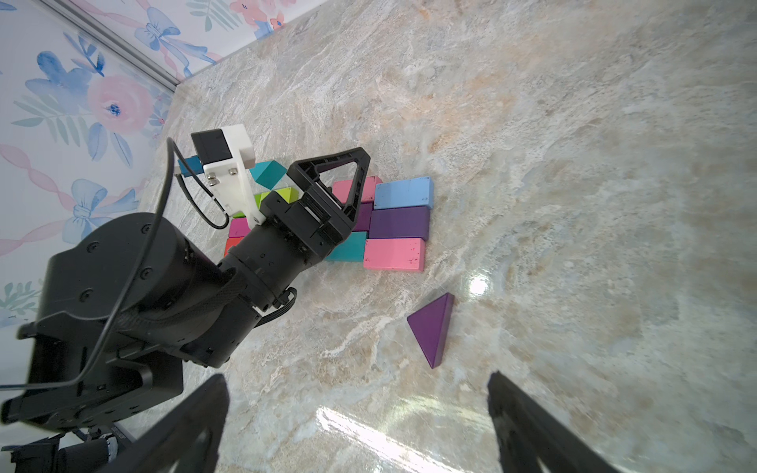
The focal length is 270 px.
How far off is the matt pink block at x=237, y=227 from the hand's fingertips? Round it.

Roughly 36 cm.

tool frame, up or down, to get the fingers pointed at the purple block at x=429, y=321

Down.

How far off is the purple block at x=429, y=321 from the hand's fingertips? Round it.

Roughly 14 cm.

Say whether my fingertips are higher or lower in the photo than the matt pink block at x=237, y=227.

Lower.

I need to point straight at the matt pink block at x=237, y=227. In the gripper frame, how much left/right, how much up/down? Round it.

19 cm to the left / 8 cm down.

